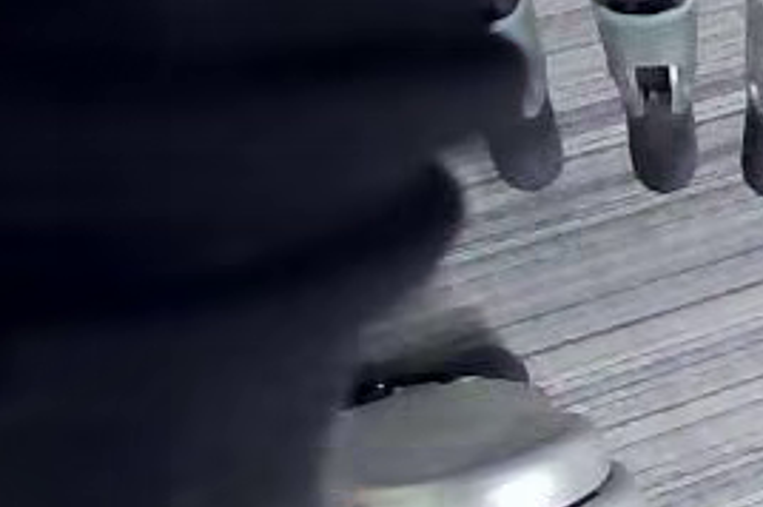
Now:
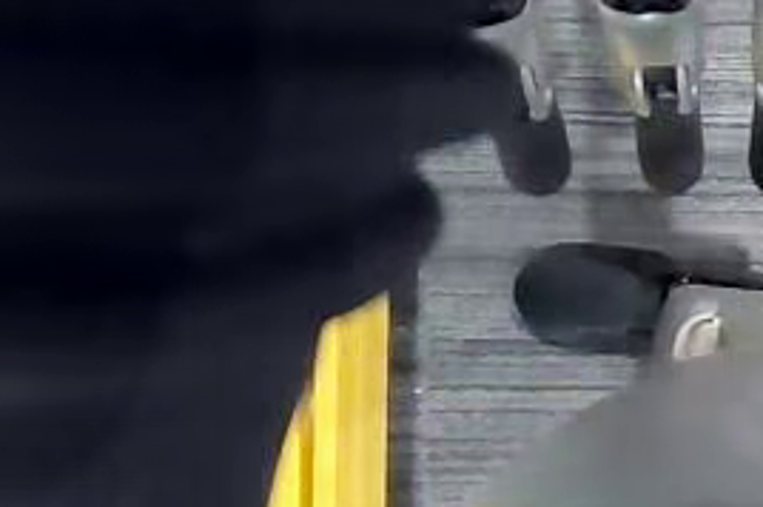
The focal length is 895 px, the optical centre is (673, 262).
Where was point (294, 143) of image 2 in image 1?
on the gripper
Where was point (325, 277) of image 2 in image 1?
on the gripper
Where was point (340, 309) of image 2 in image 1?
on the gripper
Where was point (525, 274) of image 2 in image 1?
hidden
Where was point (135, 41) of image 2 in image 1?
on the gripper
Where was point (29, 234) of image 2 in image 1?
on the gripper
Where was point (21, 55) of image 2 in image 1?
on the gripper
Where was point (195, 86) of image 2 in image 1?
on the gripper
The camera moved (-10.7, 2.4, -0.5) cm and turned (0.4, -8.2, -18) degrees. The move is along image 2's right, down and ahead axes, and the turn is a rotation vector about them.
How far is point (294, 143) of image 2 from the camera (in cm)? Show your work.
Match in image 1: it moves with the camera, so can't triangulate
Estimated depth ~ 6.0 cm
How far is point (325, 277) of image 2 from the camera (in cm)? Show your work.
Match in image 1: it moves with the camera, so can't triangulate
Estimated depth ~ 6.5 cm
